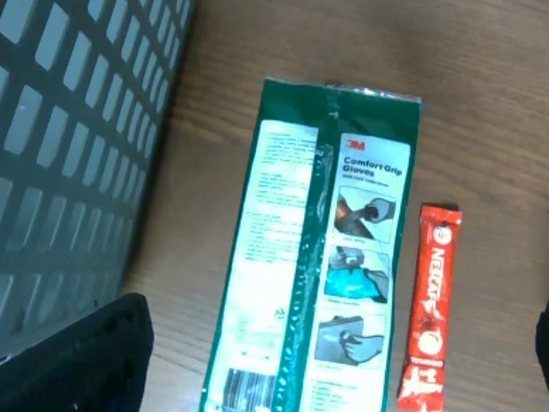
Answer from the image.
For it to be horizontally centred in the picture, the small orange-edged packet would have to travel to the left.
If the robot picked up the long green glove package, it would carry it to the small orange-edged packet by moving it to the right in the frame.
